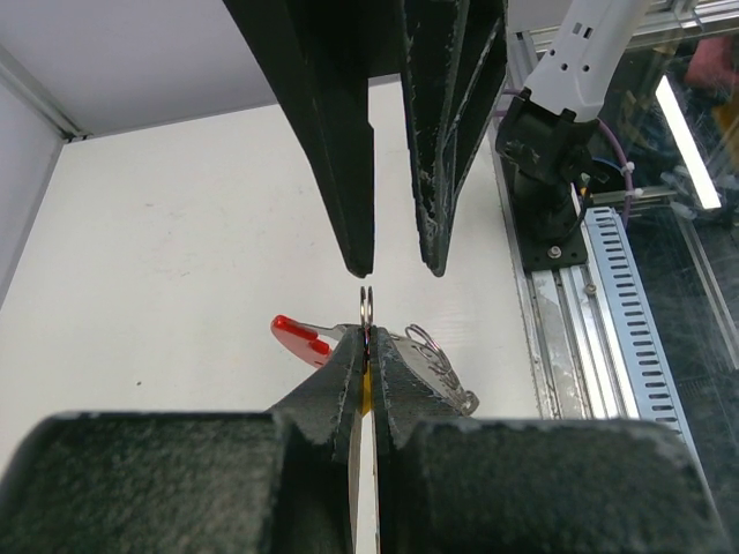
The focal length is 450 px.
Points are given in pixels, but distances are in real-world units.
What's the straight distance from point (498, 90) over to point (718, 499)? Straight line: 42.2 cm.
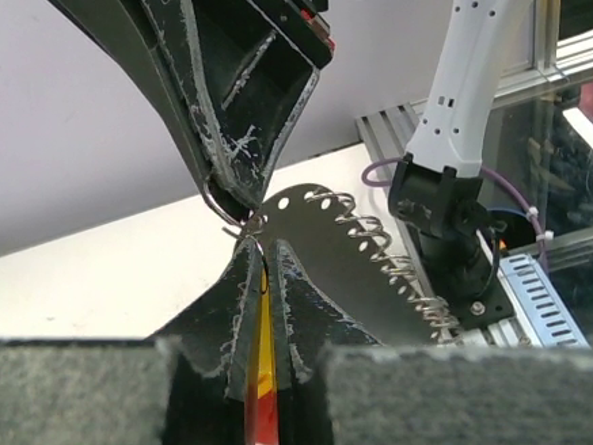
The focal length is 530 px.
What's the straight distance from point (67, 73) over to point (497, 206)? Straight line: 59.5 cm.
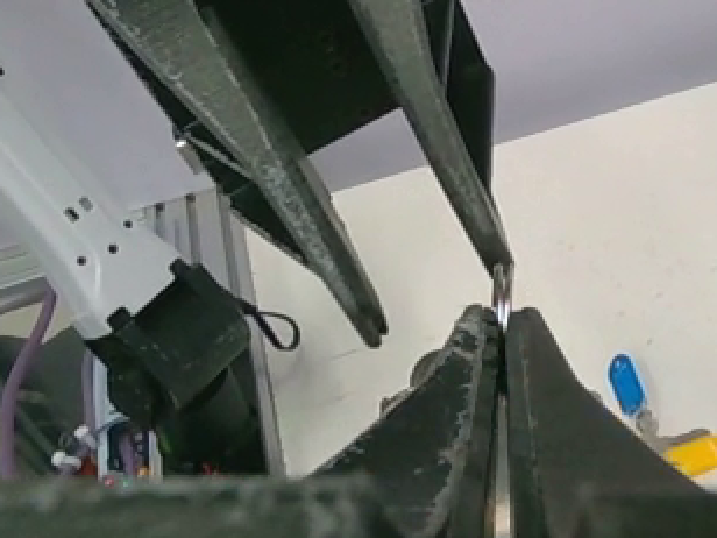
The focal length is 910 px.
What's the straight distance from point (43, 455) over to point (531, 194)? Straight line: 43.7 cm.
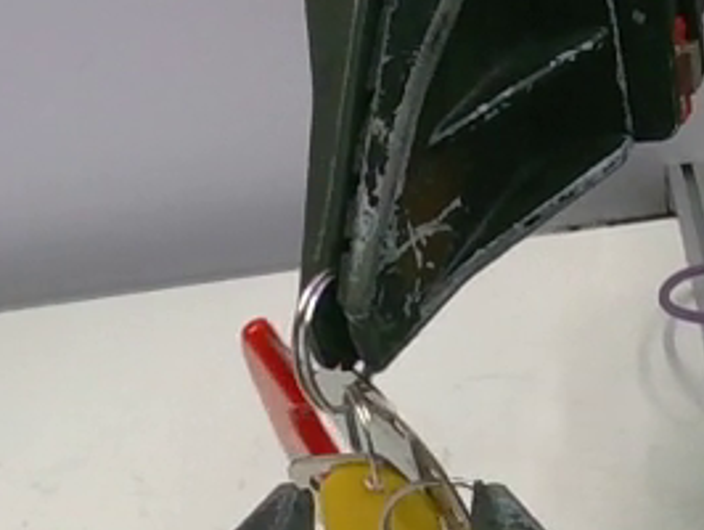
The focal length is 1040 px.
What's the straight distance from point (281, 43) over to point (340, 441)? Straight line: 59.0 cm.
